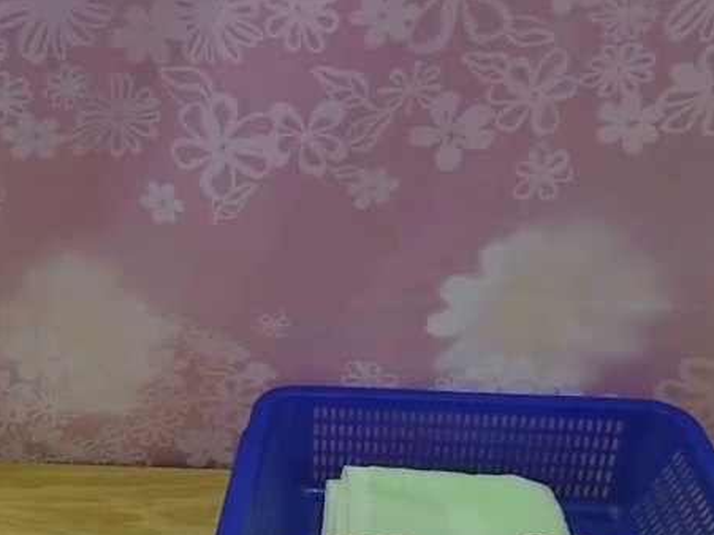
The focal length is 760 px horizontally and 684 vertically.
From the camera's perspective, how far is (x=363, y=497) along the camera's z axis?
60.6cm

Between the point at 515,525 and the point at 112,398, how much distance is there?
0.360 meters

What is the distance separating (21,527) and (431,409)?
0.379 m

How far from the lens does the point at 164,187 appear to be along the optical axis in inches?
21.66

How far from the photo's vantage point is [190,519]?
63.2cm

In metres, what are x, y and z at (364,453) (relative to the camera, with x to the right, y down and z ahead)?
(0.007, 0.179, 0.654)

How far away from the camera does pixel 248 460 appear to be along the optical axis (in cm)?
56.1

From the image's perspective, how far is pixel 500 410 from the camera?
0.643 meters

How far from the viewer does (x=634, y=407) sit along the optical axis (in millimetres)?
637

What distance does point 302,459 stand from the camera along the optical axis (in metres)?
0.662

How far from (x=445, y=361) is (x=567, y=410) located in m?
0.106

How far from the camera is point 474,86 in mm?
523

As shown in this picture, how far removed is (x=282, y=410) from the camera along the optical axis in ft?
2.057

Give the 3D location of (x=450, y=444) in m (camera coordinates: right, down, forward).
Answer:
(0.079, 0.166, 0.650)

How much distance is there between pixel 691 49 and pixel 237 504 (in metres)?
0.431

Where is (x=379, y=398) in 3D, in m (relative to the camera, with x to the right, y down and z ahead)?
(0.019, 0.122, 0.639)
